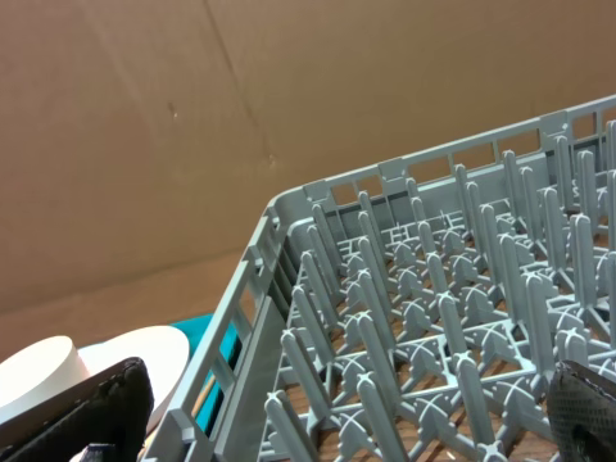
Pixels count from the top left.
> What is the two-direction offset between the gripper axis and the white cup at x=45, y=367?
left 9 in, down 6 in
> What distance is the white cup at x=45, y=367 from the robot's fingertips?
~13 in
